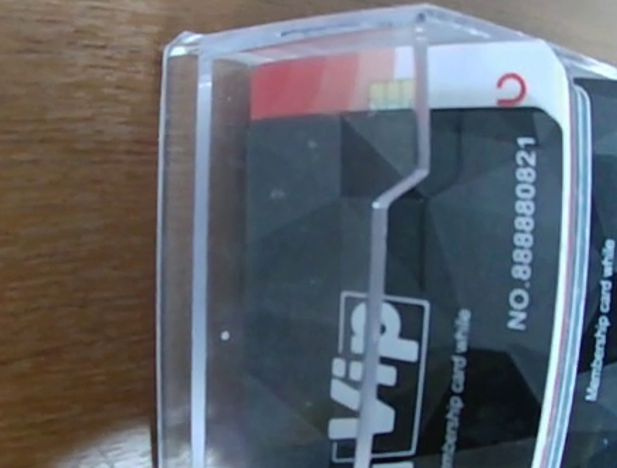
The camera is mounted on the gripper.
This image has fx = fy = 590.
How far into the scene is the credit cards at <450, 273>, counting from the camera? 78 mm
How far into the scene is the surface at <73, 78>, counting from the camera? 90 mm
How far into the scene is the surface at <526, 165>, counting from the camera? 73 mm
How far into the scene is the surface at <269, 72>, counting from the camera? 92 mm
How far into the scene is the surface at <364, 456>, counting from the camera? 85 mm
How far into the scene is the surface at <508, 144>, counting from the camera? 74 mm
